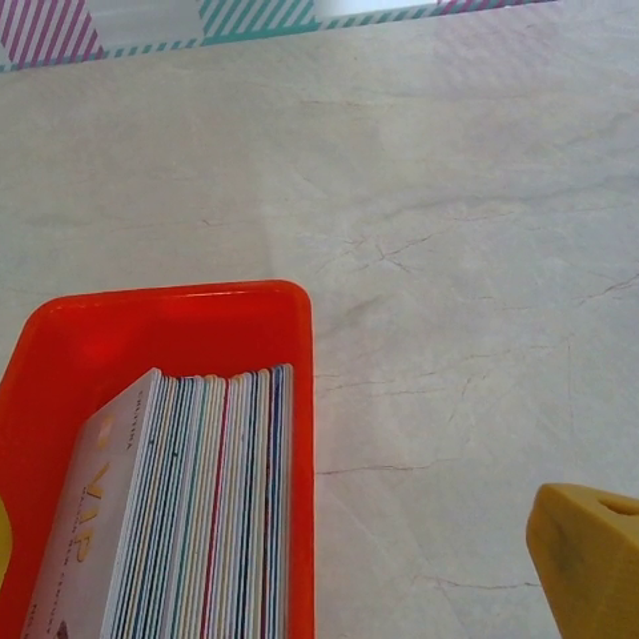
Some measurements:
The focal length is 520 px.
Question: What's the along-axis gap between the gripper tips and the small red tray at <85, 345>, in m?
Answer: 0.092 metres along the approach axis.

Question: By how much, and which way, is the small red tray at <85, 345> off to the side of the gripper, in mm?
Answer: 63 millimetres to the left, more or less.

